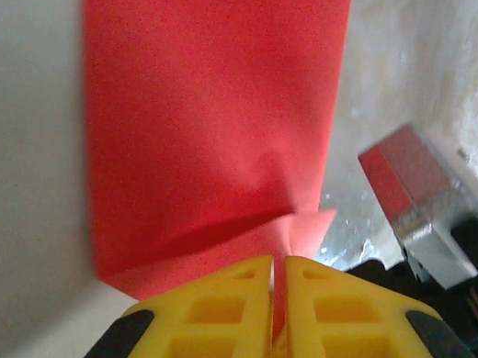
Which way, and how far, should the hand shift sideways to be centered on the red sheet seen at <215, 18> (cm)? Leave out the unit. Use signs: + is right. -1.7
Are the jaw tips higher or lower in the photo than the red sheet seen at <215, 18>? lower
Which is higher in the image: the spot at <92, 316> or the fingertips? the fingertips
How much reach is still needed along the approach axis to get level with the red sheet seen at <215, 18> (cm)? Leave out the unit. 3.3
